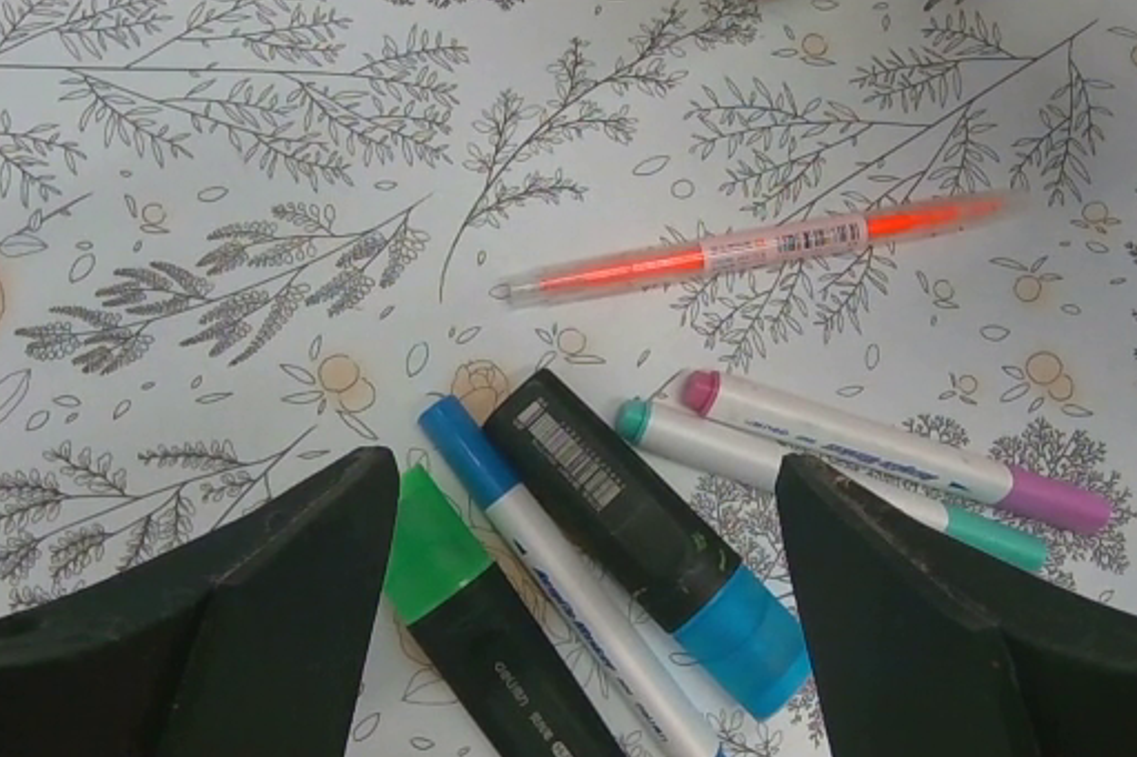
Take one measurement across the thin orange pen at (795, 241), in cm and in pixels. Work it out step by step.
Physical size ~ 15.4 cm
Edges: (504, 292), (1012, 204)
Apparent size = sqrt((1012 - 504)**2 + (292 - 204)**2) = 516 px
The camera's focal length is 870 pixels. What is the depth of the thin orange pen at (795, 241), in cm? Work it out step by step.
Depth = focal length * physical size / apparent size = 870 * 15.4 / 516 = 26.0 cm
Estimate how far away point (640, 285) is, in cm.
24.5
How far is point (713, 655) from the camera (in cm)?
22.2
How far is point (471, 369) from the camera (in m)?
0.240
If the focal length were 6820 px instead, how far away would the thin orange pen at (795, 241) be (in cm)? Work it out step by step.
Depth = focal length * physical size / apparent size = 6820 * 15.4 / 516 = 203.5 cm
